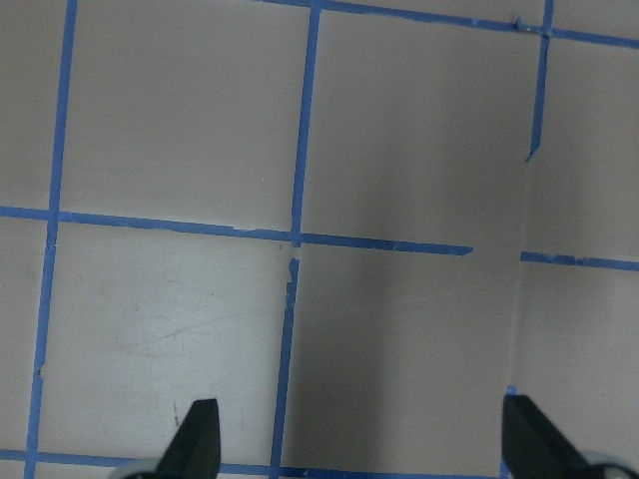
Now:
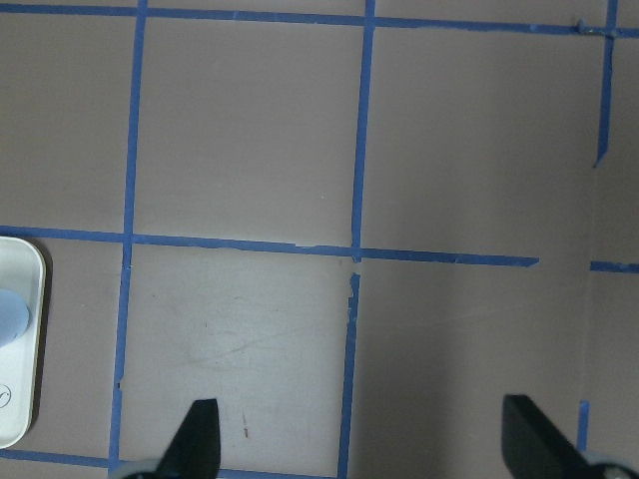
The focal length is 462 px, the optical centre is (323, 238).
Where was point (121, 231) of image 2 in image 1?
[46, 207]
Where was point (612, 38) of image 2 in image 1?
[548, 38]
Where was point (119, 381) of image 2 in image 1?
[39, 368]
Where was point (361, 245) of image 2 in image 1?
[301, 230]
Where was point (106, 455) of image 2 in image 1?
[23, 447]
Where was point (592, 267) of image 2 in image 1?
[522, 258]
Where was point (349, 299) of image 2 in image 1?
[288, 285]
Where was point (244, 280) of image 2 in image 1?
[178, 263]
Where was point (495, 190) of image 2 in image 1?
[434, 179]
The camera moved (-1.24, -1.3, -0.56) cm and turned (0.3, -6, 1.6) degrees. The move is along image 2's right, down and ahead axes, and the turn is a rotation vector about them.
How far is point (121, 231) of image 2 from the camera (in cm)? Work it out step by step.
Same point in image 1: (46, 207)
Lens distortion: small
Corrected for the turn = (46, 207) rotated by (-0.3, 6, -1.6) degrees = (107, 218)
Parallax in x = 107 - 121 = -14 px
Pixels from centre = 107 - 323 = -216 px
Depth = (focal length * move right - pixels from centre * move ahead) / parallax = (462 * (-1.24) - (-216) * (-0.56)) / (-14) = (-572.88 - 120.96) / (-14) = -693.84 / (-14) = 49.6 cm
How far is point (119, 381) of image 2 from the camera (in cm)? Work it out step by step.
Same point in image 1: (39, 368)
Lens distortion: small
Corrected for the turn = (39, 368) rotated by (-0.3, 6, -1.6) degrees = (105, 370)
Parallax in x = 105 - 119 = -14 px
Pixels from centre = 105 - 323 = -218 px
Depth = (focal length * move right - pixels from centre * move ahead) / parallax = (462 * (-1.24) - (-218) * (-0.56)) / (-14) = (-572.88 - 122.08) / (-14) = -694.96 / (-14) = 49.6 cm
